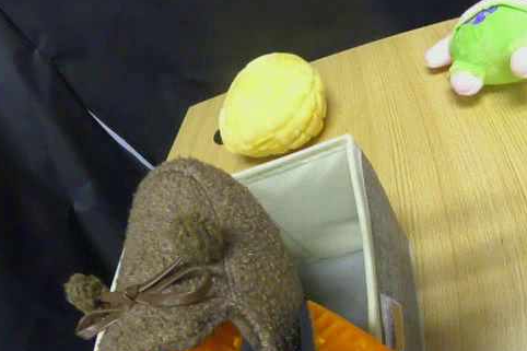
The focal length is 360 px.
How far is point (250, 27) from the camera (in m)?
0.695
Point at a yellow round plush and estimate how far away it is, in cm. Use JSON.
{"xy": [273, 103], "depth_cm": 44.9}
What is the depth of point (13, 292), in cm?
55.7
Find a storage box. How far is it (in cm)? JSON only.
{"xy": [317, 190], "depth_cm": 25.2}
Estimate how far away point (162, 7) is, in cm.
67.1
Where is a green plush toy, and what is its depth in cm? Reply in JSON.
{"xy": [492, 48], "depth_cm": 32.7}
